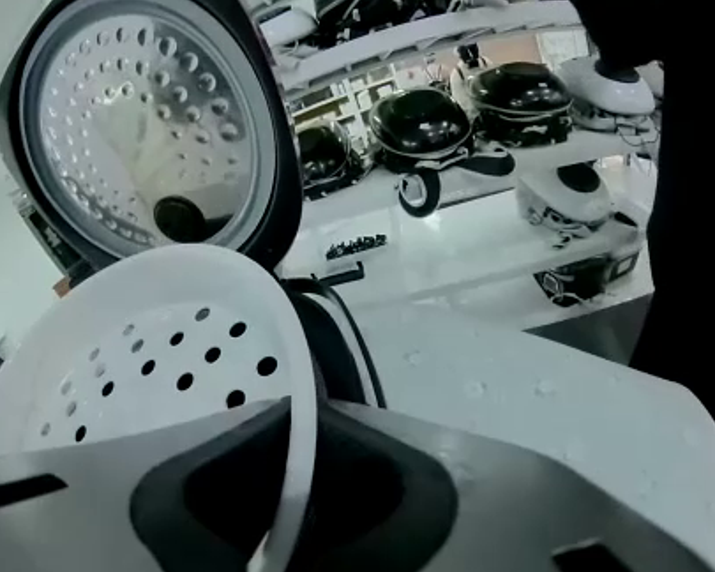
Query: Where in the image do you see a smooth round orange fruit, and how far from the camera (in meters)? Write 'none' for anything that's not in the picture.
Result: none
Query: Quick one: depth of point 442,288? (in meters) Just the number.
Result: 1.036
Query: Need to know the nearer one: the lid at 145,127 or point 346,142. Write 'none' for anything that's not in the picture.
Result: lid at 145,127
